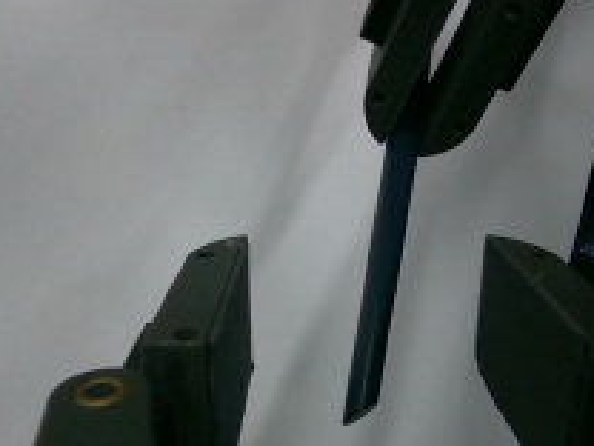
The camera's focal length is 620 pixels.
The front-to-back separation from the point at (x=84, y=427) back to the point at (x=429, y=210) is 124 millimetres.
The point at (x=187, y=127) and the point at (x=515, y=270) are 120 millimetres apart.
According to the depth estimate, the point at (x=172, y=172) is 177 millimetres from the camera.
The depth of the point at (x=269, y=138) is 190 millimetres.
